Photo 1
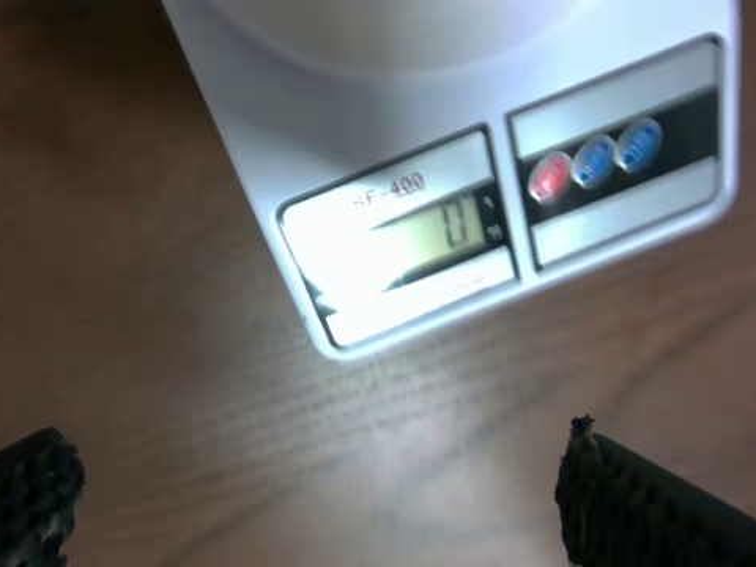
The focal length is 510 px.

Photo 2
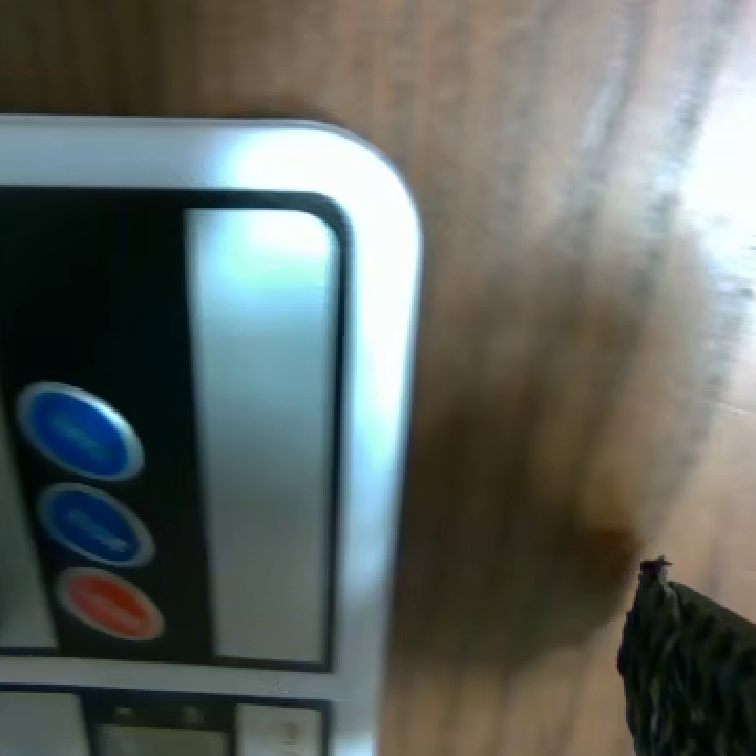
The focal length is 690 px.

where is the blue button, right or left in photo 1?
right
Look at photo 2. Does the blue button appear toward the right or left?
left
